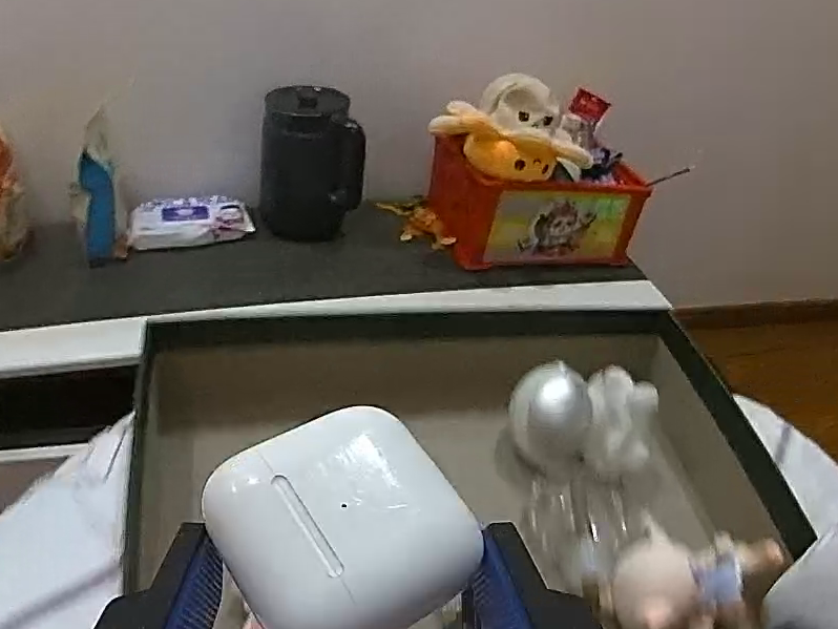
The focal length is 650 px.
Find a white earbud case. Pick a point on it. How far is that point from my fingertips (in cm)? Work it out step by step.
Where the fingertips would meet: at (338, 540), depth ≈ 13.1 cm
White earbud case: at (342, 532), depth ≈ 11.2 cm
Forward = object depth - fingertip depth = 11.2 - 13.1 = -1.9 cm
Right of the fingertips ≈ 0.1 cm
Down from the fingertips ≈ -0.6 cm
Distance = √(forward² + right² + down²) = √((-1.9)² + 0.1² + (-0.6)²) = 2.0 cm
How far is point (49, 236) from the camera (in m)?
0.982
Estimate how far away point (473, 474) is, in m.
0.306
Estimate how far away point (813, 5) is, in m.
0.988
